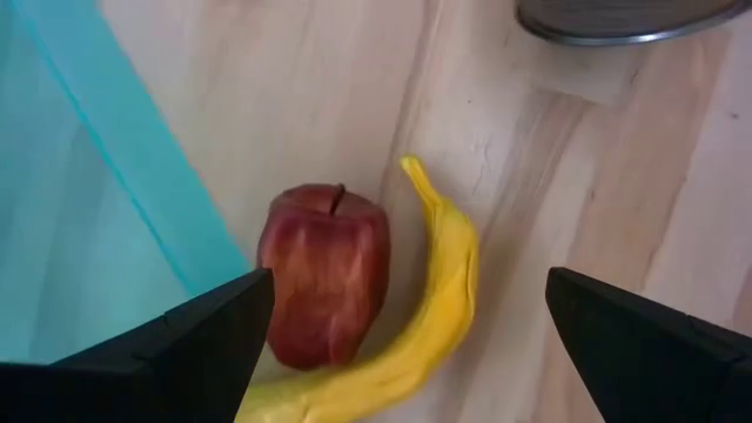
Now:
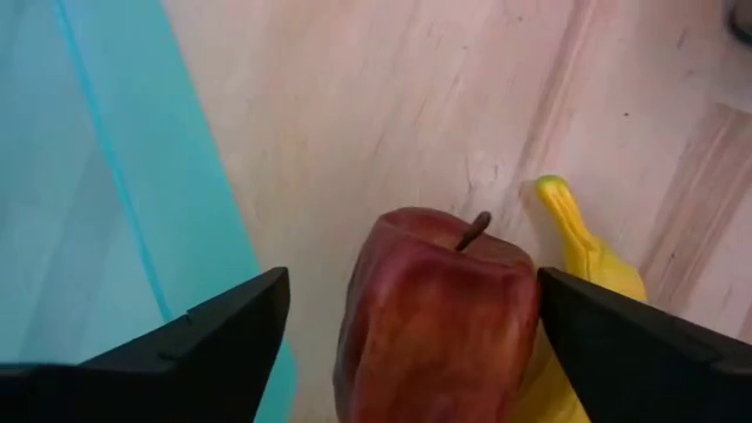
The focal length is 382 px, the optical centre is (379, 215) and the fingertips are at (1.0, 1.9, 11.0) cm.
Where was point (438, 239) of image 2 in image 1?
[319, 205]
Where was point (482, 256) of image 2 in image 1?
[341, 215]
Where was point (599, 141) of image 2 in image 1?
[451, 123]
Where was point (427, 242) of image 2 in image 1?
[306, 208]
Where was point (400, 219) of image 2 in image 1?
[293, 194]
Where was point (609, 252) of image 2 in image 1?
[450, 205]
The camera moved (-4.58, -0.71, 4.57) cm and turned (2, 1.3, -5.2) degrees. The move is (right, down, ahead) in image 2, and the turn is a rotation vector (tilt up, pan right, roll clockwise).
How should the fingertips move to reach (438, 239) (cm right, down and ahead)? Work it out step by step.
In image 1: (319, 205)
Lens distortion: small
With the camera's turn undone = (319, 205) rotated by (-2, -1.3, 5.2) degrees = (311, 212)
Shift in x = 311 − 438 = -127 px
Pixels from centre = 311 − 379 = -68 px
Depth = (focal length × move right − pixels from centre × move ahead) / shift = (382 × (-4.58) − (-68) × 4.57) / (-127) = (-1749.56 − (-310.76)) / (-127) = -1438.8 / (-127) = 11.3 cm
Right of the camera = (x − centre x) × depth / focal length = (438 − 379) × 11.3 / 382 = 1.7 cm
Down from the camera = (y − centre y) × depth / focal length = (239 − 215) × 11.3 / 382 = 0.7 cm
From the fingertips = (right, down, depth) − fingertips = (1.7, 0.7, 11.3) − (1.0, 1.9, 11.0) = (0.7, -1.2, 0.3) cm
If I closed now, would that point be between the fingertips? maybe
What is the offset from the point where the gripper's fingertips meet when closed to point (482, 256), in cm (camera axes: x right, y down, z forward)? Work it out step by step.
In image 1: (341, 215)
Lens distortion: small
With the camera's turn undone = (341, 215) rotated by (-2, -1.3, 5.2) degrees = (332, 224)
Shift in x = 332 − 482 = -150 px
Pixels from centre = 332 − 379 = -47 px
Depth = (focal length × move right − pixels from centre × move ahead) / shift = (382 × (-4.58) − (-47) × 4.57) / (-150) = (-1749.56 − (-214.79)) / (-150) = -1534.77 / (-150) = 10.2 cm
Right of the camera = (x − centre x) × depth / focal length = (482 − 379) × 10.2 / 382 = 2.8 cm
Down from the camera = (y − centre y) × depth / focal length = (256 − 215) × 10.2 / 382 = 1.1 cm
From the fingertips = (right, down, depth) − fingertips = (2.8, 1.1, 10.2) − (1.0, 1.9, 11.0) = (1.8, -0.8, -0.8) cm
If I closed now, would that point be between the fingertips? yes
